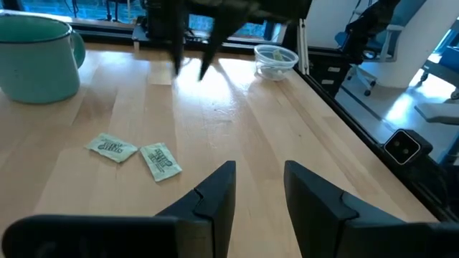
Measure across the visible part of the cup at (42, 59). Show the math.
True size ≈ 13.1 cm
Edges: (42, 17), (42, 103)
Apparent size = 103 - 17 = 86 px
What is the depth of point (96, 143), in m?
0.304
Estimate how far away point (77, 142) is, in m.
0.299
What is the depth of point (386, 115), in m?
2.266
